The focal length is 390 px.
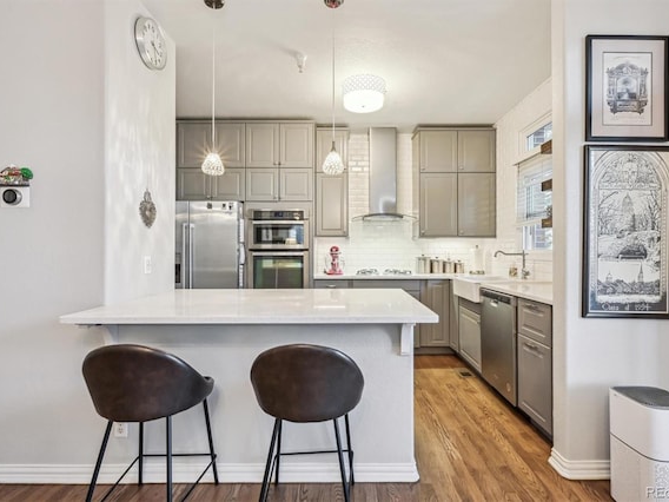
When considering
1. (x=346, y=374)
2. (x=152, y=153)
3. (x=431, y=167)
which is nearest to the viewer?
(x=346, y=374)

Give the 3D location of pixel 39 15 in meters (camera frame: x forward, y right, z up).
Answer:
(2.09, -1.56, 1.24)

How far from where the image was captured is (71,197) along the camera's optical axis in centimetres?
209

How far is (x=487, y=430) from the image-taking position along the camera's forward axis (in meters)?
2.54

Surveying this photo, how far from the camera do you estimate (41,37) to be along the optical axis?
209 cm

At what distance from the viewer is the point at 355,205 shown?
16.2 ft

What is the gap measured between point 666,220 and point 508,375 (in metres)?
1.46

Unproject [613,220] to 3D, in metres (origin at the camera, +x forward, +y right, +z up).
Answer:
(2.00, 1.47, 0.16)

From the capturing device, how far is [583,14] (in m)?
2.03

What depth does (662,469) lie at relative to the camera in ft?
5.39

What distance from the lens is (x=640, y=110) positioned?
199 cm

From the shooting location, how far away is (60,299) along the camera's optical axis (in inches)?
82.2

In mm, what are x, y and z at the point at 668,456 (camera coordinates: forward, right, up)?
(1639, 1451, -893)

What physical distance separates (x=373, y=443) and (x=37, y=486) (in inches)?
69.2

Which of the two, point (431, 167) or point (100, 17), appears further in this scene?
point (431, 167)

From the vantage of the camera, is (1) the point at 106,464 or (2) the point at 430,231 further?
(2) the point at 430,231

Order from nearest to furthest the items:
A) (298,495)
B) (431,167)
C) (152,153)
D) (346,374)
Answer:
(346,374), (298,495), (152,153), (431,167)

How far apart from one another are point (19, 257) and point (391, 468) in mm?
2242

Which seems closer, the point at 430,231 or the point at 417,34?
the point at 417,34

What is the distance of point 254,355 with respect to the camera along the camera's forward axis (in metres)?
2.03

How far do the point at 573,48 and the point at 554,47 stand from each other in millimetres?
144

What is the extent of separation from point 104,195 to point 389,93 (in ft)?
8.87

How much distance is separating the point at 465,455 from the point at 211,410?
1466 millimetres
